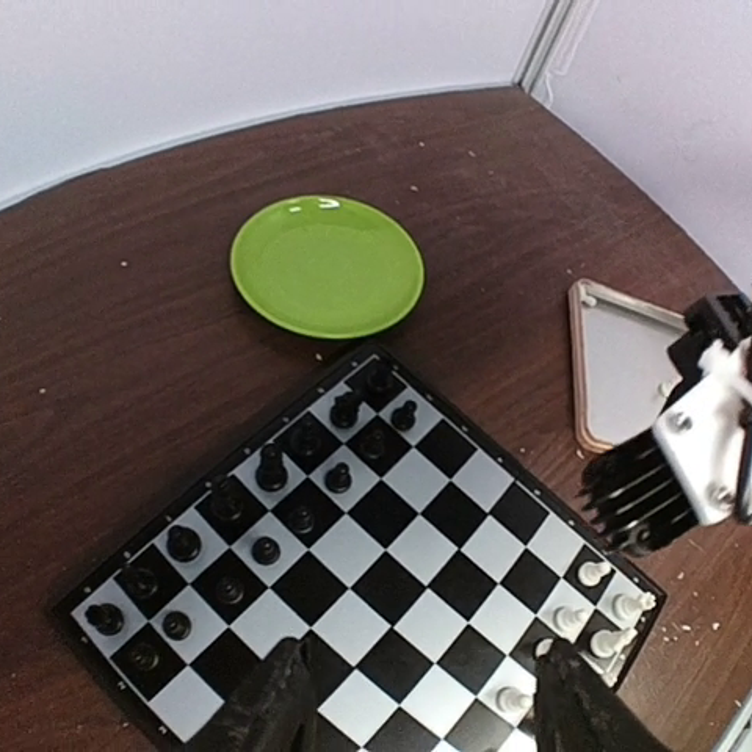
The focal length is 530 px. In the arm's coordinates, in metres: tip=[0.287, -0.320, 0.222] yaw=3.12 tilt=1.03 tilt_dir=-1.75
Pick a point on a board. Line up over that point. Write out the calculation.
Board: pixel (428, 578)
Going straight down, the gripper lands at: (333, 685)
Error right in the picture ≈ 0.052 m
Error up in the picture ≈ 0.065 m
Picture right, in the arm's axes = (cos(yaw), sin(yaw)) = (cos(3.12), sin(3.12)) = (-1.000, 0.022)
Picture up, in the arm's axes = (-sin(yaw), cos(yaw)) = (-0.022, -1.000)
Move = error right * picture right + error up * picture up = 0.052 * (-1.000, 0.022) + 0.065 * (-0.022, -1.000) = (-0.053, -0.064) m
Goal = tip + move = (0.287, -0.320) + (-0.053, -0.064) = (0.234, -0.384) m
Distance to move = sqrt((-0.053)^2 + (-0.064)^2) = 0.083 m
Lined up already (within 0.02 m)? 0.083 >= 0.02, so no
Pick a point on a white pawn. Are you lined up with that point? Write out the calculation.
White pawn: pixel (627, 607)
Going straight down, the gripper lands at: (333, 685)
Error right in the picture ≈ 0.186 m
Error up in the picture ≈ 0.047 m
Picture right, in the arm's axes = (cos(yaw), sin(yaw)) = (cos(3.12), sin(3.12)) = (-1.000, 0.022)
Picture up, in the arm's axes = (-sin(yaw), cos(yaw)) = (-0.022, -1.000)
Move = error right * picture right + error up * picture up = 0.186 * (-1.000, 0.022) + 0.047 * (-0.022, -1.000) = (-0.187, -0.043) m
Goal = tip + move = (0.287, -0.320) + (-0.187, -0.043) = (0.100, -0.363) m
Distance to move = sqrt((-0.187)^2 + (-0.043)^2) = 0.192 m
Lined up (within 0.02 m)? 0.192 >= 0.02, so no
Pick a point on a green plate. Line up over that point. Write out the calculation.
Green plate: pixel (323, 265)
Going straight down, the gripper lands at: (333, 685)
Error right in the picture ≈ -0.033 m
Error up in the picture ≈ 0.298 m
Picture right, in the arm's axes = (cos(yaw), sin(yaw)) = (cos(3.12), sin(3.12)) = (-1.000, 0.022)
Picture up, in the arm's axes = (-sin(yaw), cos(yaw)) = (-0.022, -1.000)
Move = error right * picture right + error up * picture up = -0.033 * (-1.000, 0.022) + 0.298 * (-0.022, -1.000) = (0.026, -0.299) m
Goal = tip + move = (0.287, -0.320) + (0.026, -0.299) = (0.313, -0.619) m
Distance to move = sqrt(0.026^2 + (-0.299)^2) = 0.300 m
Lined up already (within 0.02 m)? 0.300 >= 0.02, so no
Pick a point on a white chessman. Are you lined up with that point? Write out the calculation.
White chessman: pixel (610, 643)
Going straight down, the gripper lands at: (333, 685)
Error right in the picture ≈ 0.171 m
Error up in the picture ≈ 0.024 m
Picture right, in the arm's axes = (cos(yaw), sin(yaw)) = (cos(3.12), sin(3.12)) = (-1.000, 0.022)
Picture up, in the arm's axes = (-sin(yaw), cos(yaw)) = (-0.022, -1.000)
Move = error right * picture right + error up * picture up = 0.171 * (-1.000, 0.022) + 0.024 * (-0.022, -1.000) = (-0.172, -0.020) m
Goal = tip + move = (0.287, -0.320) + (-0.172, -0.020) = (0.115, -0.340) m
Distance to move = sqrt((-0.172)^2 + (-0.020)^2) = 0.173 m
Lined up (within 0.02 m)? 0.173 >= 0.02, so no
